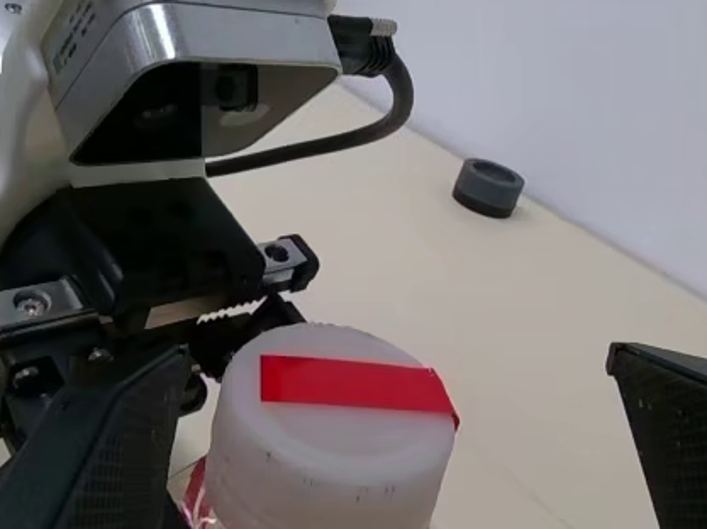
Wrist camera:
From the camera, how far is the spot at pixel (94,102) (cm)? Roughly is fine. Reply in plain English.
From the viewpoint of this photo, the spot at pixel (94,102) is 10 cm away.
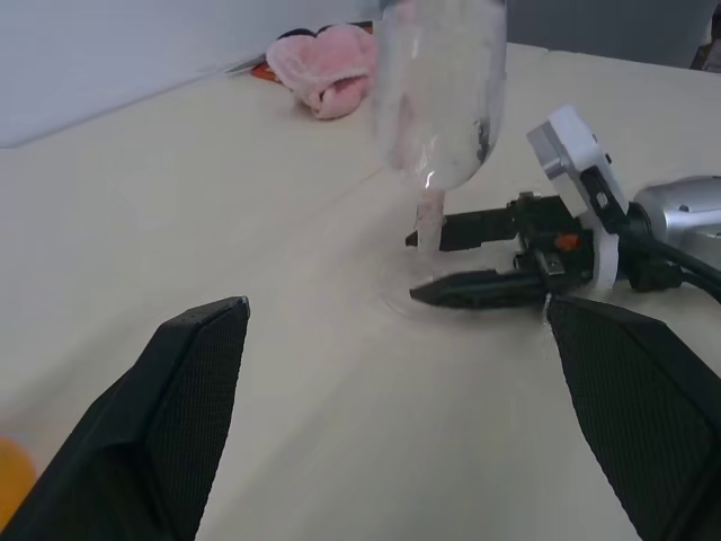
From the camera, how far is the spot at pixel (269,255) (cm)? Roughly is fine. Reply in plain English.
From the viewpoint of this photo, the spot at pixel (269,255) is 34 cm away.
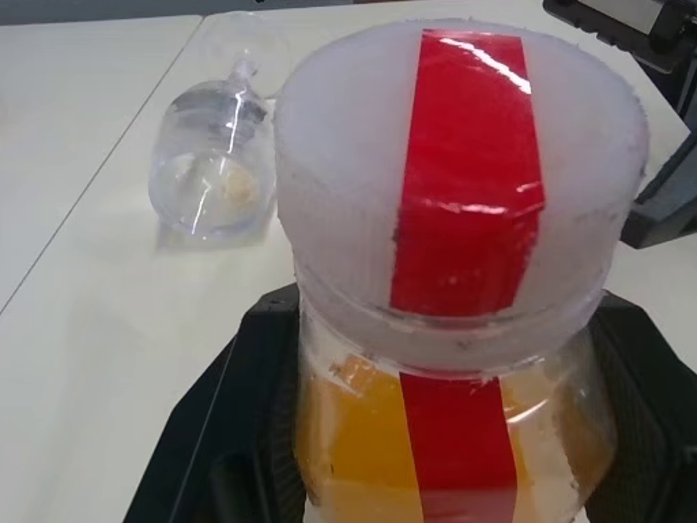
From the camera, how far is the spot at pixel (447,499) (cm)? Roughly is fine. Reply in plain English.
From the viewpoint of this photo, the spot at pixel (447,499) is 6 cm away.
